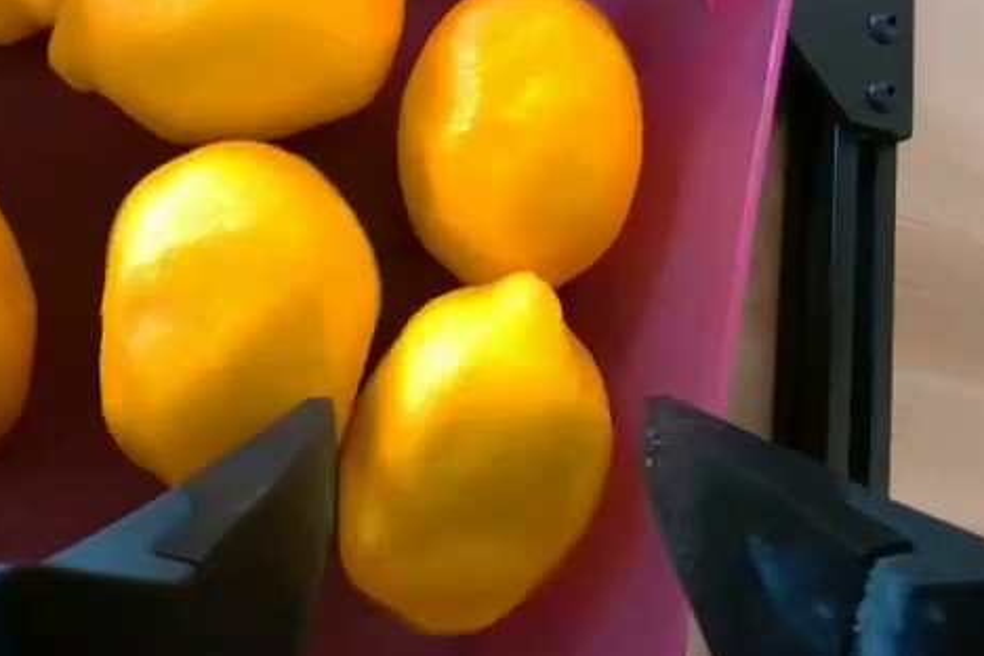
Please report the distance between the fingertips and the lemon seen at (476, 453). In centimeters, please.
Close to 0.7 cm.
